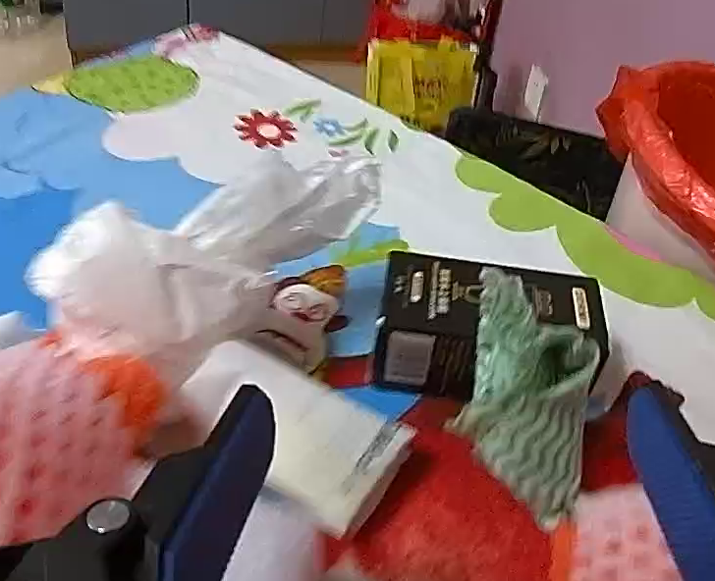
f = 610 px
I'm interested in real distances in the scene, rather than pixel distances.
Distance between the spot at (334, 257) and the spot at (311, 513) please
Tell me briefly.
My estimate is 133 mm.

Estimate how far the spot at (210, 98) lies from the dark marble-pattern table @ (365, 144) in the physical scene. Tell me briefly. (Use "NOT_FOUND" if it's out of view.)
NOT_FOUND

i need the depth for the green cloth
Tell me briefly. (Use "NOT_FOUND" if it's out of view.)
Roughly 170 mm from the viewpoint.

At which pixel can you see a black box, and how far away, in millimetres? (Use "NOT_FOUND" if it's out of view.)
(456, 323), 206 mm

